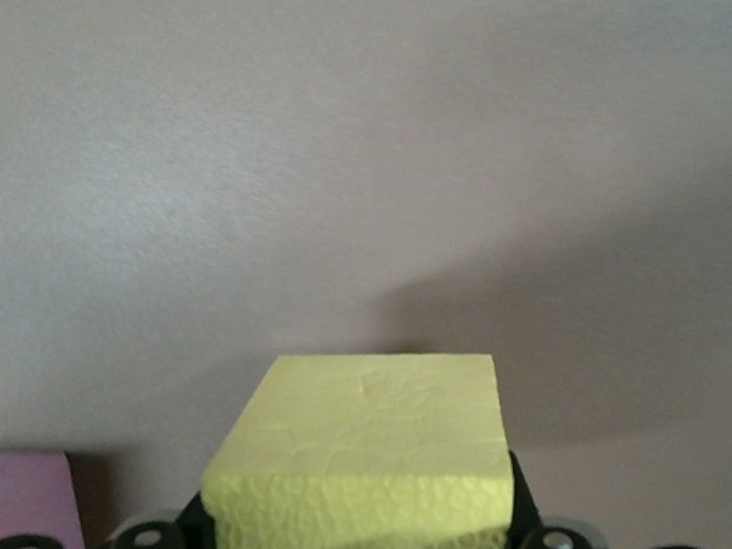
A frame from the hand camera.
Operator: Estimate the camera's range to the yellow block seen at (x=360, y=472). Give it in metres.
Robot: 0.122 metres
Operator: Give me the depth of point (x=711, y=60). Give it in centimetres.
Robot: 18.9 centimetres
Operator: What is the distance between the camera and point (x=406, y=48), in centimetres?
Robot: 20.1 centimetres
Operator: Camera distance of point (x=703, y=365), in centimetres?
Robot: 21.2 centimetres
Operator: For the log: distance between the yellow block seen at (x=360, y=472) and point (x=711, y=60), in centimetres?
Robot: 16.5 centimetres
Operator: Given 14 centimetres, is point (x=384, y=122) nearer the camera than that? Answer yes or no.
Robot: no
